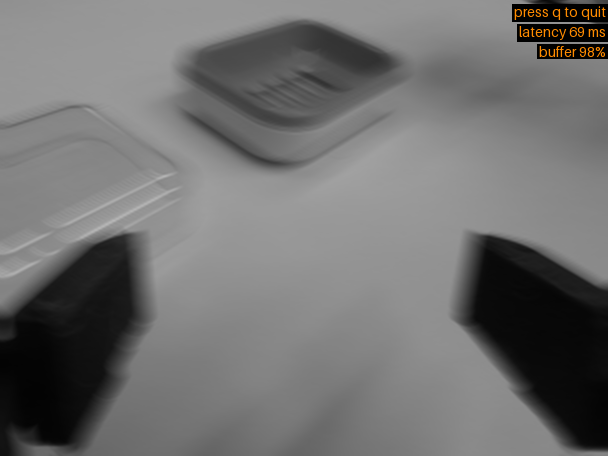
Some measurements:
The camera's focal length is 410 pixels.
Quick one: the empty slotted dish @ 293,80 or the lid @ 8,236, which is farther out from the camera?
empty slotted dish

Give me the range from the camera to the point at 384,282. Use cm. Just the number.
19.8

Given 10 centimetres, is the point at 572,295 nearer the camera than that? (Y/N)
Y

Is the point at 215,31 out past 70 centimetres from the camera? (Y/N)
N

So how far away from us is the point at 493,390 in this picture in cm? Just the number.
17.2

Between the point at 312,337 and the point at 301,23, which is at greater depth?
point at 301,23

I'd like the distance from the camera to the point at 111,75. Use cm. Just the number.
27.6

